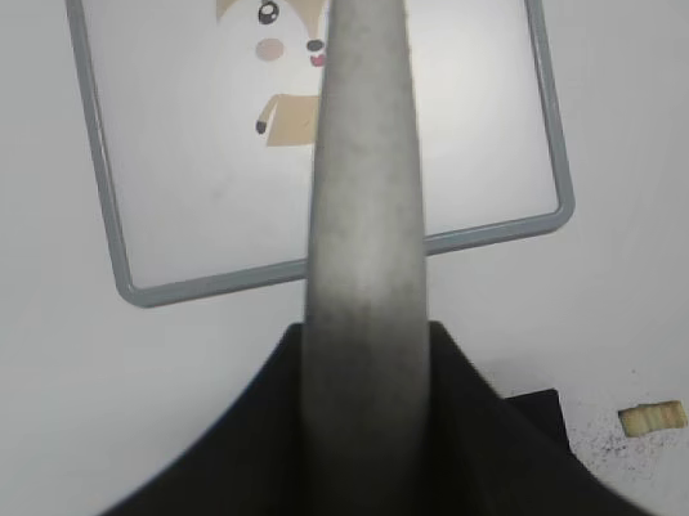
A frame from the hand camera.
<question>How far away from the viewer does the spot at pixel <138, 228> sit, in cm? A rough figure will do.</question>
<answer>About 32 cm.</answer>
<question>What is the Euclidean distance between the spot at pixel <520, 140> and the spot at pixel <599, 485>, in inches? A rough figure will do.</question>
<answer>~10 in</answer>
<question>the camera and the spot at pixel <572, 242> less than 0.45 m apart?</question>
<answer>yes</answer>
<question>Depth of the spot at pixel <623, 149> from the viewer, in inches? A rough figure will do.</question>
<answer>It's 12 in away.</answer>
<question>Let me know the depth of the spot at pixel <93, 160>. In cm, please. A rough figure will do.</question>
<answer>About 32 cm.</answer>
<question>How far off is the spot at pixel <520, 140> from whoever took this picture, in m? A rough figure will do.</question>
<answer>Estimated at 0.31 m.</answer>
